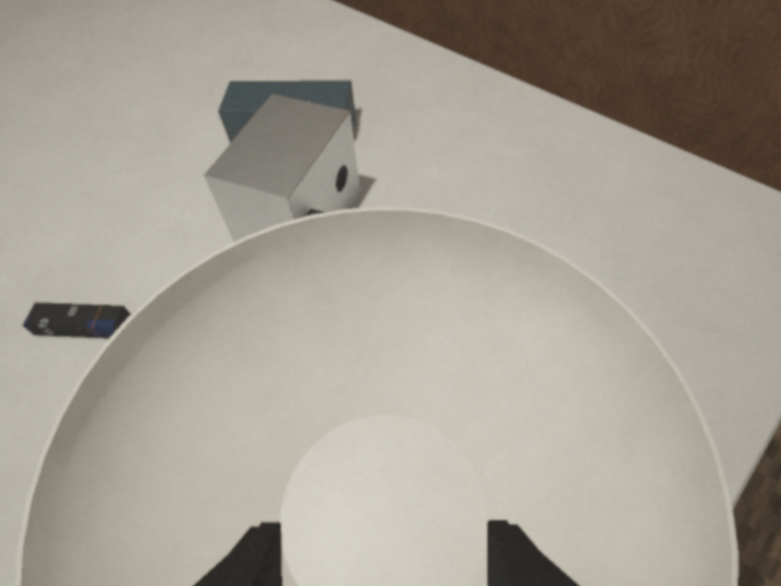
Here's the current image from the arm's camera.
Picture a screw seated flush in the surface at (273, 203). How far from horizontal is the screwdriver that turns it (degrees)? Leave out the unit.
1
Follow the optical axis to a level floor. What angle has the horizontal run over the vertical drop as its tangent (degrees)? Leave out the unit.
36
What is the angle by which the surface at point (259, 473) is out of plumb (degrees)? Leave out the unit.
61
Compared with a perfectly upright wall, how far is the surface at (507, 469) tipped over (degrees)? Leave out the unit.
61
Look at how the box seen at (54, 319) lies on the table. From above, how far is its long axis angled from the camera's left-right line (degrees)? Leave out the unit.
4
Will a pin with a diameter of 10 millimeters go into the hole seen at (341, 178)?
yes
